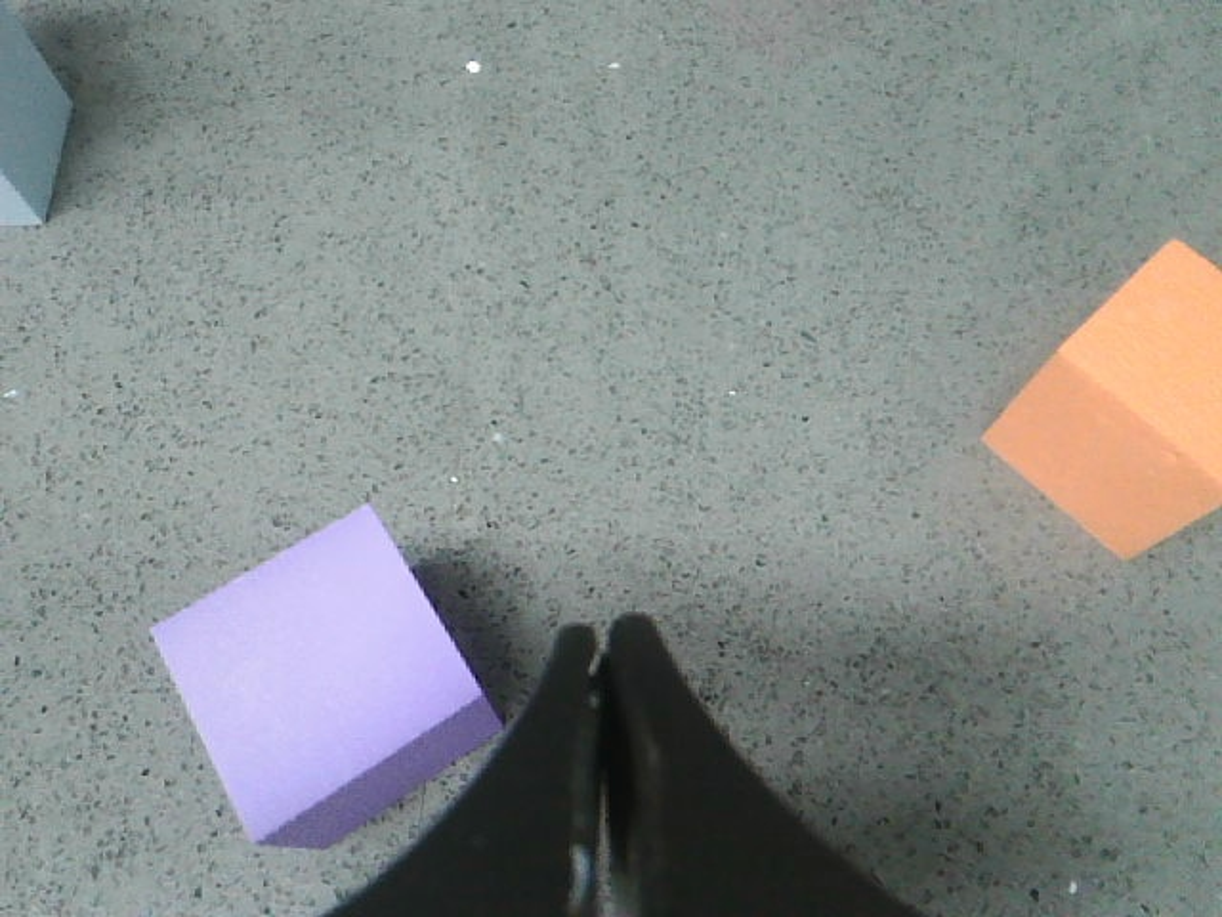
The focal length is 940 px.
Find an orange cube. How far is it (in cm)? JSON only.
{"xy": [1121, 432], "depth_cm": 27.2}
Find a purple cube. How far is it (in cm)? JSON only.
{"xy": [321, 673], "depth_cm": 23.1}
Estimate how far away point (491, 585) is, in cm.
30.1
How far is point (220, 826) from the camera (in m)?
0.27
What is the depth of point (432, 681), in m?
0.23
